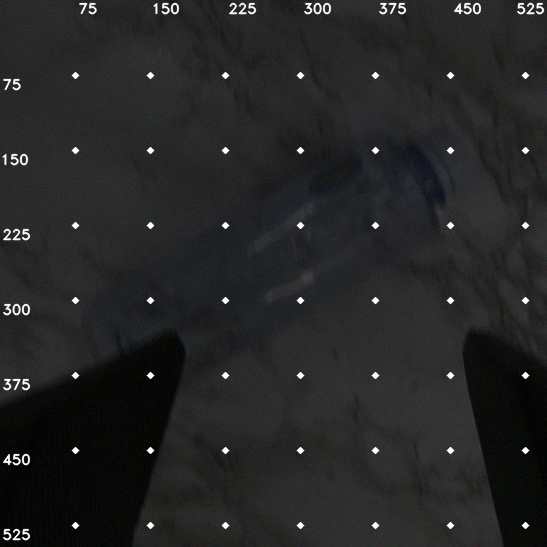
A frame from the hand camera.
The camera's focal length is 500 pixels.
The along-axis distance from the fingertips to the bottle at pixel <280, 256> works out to 6.2 centimetres.
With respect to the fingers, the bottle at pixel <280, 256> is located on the left.
